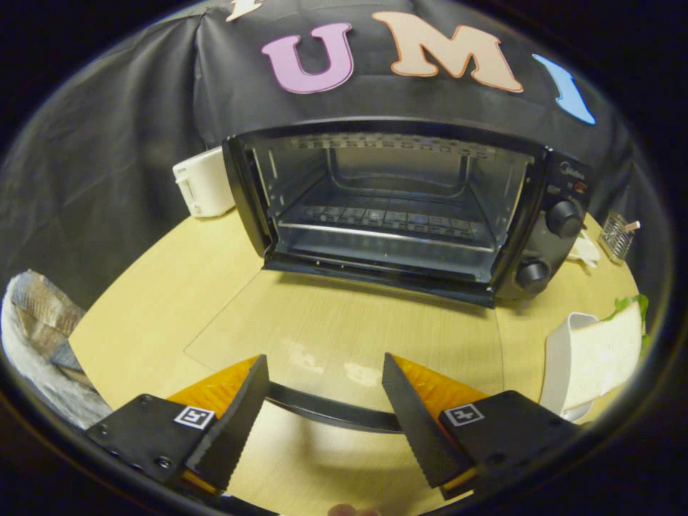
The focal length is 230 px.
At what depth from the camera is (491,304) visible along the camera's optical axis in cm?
18.9

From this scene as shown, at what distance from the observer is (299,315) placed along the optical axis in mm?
232

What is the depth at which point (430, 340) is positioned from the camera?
194mm

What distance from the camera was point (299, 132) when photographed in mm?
155

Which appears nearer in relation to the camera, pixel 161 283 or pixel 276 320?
pixel 276 320

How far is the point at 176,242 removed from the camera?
38.1 cm

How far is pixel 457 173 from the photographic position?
14.32 inches

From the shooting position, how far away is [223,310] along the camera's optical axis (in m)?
0.243

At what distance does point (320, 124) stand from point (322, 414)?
239 millimetres

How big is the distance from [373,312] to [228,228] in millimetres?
312

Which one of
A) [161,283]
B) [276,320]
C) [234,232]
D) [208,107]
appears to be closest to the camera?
[276,320]

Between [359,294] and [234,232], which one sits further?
[234,232]

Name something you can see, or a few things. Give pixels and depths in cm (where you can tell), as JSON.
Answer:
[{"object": "small wire-mesh metal basket", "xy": [617, 234]}, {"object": "white plate", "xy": [555, 357]}, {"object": "sandwich", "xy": [604, 355]}, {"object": "white plastic box-shaped appliance", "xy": [203, 183], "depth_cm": 37.6}]

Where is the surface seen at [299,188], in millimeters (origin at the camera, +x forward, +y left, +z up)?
(287, 57, 104)

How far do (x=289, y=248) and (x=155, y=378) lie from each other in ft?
0.811

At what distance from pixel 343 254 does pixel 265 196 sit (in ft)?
0.357

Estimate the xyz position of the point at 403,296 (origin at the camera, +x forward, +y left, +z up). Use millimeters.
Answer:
(240, -64, -46)

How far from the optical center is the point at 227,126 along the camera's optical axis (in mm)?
631
